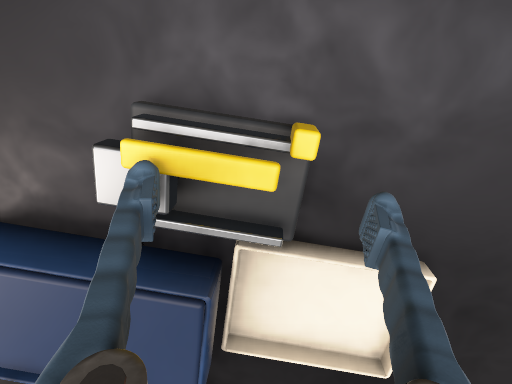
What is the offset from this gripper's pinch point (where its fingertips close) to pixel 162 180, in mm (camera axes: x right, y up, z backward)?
(-64, 11, -3)

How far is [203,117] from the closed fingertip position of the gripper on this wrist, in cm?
7.0

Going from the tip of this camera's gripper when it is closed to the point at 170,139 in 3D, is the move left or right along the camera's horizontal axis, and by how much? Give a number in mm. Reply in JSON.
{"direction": "left", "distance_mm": 65}

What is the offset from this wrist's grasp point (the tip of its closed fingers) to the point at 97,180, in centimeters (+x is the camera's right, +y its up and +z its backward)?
(-10.7, 1.2, -0.7)

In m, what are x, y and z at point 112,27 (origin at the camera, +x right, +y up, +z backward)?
(-0.096, 0.110, -0.191)

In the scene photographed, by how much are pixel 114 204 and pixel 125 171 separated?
2.6cm

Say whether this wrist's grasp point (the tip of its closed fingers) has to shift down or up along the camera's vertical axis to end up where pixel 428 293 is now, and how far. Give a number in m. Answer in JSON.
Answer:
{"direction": "down", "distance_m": 0.033}

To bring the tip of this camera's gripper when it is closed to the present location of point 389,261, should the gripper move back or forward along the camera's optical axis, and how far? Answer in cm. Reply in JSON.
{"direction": "back", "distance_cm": 5.0}

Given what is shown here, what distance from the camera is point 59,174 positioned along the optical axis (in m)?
0.235

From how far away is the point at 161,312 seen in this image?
0.211 m

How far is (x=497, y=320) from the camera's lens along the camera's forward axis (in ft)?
0.846

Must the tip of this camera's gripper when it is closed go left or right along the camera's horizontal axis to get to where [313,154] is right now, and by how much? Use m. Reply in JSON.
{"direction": "right", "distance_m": 0.029}

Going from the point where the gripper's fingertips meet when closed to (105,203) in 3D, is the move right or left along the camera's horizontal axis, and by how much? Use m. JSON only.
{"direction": "left", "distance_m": 0.105}

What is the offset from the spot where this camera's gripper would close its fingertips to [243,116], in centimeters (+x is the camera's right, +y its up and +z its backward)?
(-1.4, 5.9, -2.9)

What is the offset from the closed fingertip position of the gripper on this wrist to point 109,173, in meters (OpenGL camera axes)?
(-0.098, 0.016, -0.004)

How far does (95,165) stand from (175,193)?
52mm

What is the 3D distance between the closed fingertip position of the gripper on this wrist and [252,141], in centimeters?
3.6

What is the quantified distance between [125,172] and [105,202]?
2.8 centimetres

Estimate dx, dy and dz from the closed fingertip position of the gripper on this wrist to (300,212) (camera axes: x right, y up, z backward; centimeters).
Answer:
(3.1, -1.3, -5.5)

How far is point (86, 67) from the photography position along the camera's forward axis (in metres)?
0.201
